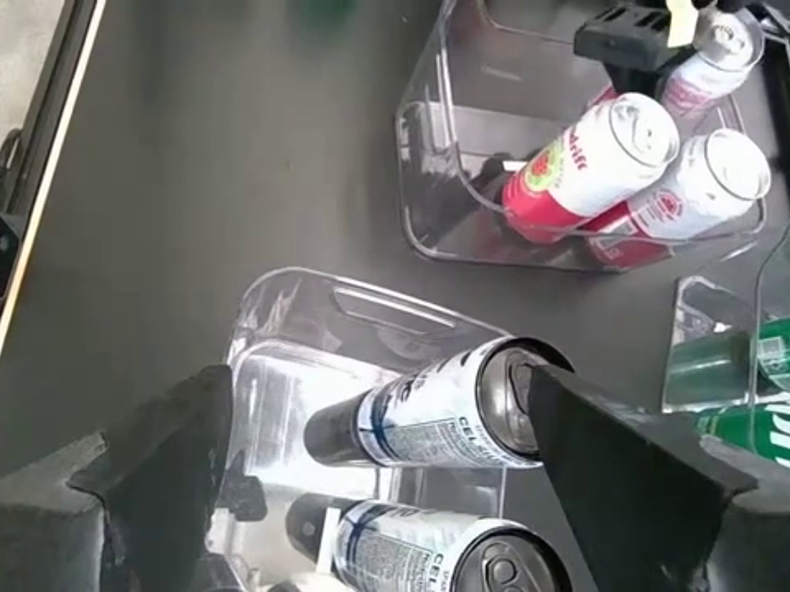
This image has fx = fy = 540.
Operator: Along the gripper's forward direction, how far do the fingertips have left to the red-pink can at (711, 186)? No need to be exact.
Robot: 0.26 m
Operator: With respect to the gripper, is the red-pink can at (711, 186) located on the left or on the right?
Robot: right
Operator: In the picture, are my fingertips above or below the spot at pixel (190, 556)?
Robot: above
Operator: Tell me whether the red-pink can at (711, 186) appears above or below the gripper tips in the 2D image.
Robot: above
